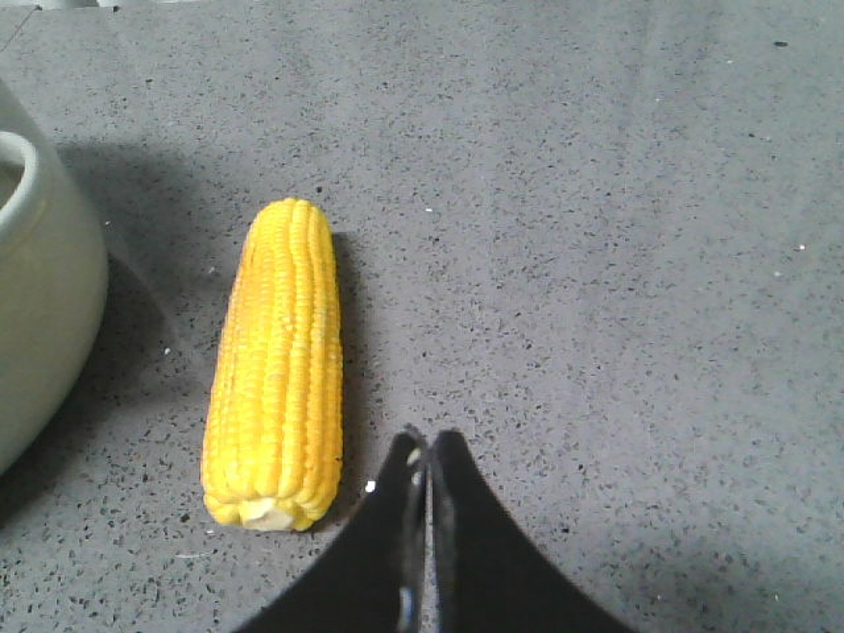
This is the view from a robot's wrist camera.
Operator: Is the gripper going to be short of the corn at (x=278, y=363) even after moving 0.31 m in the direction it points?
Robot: No
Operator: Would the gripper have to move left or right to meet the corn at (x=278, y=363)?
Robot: Left
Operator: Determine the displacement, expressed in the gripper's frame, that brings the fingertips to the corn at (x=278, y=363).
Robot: Left 0.056 m, down 0.038 m, forward 0.127 m
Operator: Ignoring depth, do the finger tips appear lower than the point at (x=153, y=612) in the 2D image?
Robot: No
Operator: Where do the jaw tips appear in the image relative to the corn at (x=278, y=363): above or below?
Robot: Below
